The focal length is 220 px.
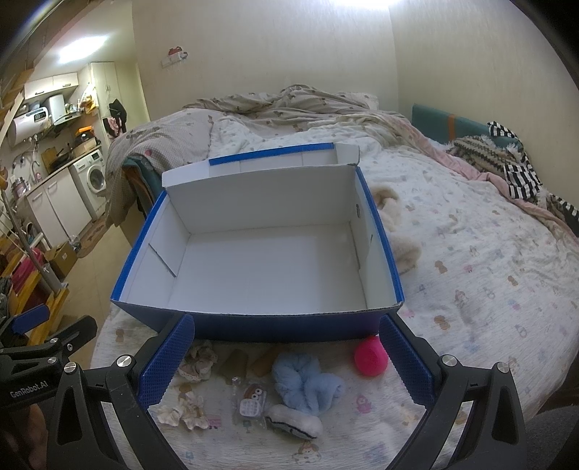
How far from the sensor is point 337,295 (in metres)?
0.317

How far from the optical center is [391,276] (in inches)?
8.01

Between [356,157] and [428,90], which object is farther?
[428,90]

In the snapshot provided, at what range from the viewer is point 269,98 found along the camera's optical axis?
130.2 cm

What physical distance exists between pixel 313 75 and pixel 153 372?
6.160 feet

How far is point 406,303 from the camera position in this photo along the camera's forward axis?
298mm

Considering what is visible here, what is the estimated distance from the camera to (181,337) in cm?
9.0

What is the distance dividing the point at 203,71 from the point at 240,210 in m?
1.640

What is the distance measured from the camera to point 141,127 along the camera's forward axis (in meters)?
0.738

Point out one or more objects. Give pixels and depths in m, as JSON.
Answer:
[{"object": "blue box", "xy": [261, 327], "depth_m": 0.219}, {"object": "bed", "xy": [470, 260], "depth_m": 0.323}, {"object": "blue scrunchie", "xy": [308, 385], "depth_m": 0.200}, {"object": "pink ball", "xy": [371, 356], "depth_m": 0.225}, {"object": "rumpled quilt", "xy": [290, 105], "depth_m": 1.279}, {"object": "empty box", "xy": [261, 268], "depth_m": 0.364}]

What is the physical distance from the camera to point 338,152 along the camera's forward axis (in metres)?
0.508

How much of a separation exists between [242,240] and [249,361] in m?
0.220

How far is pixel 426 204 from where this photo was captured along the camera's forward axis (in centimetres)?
48.7

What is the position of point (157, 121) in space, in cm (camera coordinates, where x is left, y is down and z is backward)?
(67.6, -67.3, -86.9)

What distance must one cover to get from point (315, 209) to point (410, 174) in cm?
50.9

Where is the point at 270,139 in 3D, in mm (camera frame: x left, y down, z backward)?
(95, -607, -1107)

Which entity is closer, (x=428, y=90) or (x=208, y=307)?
(x=208, y=307)

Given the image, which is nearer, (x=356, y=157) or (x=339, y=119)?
(x=356, y=157)
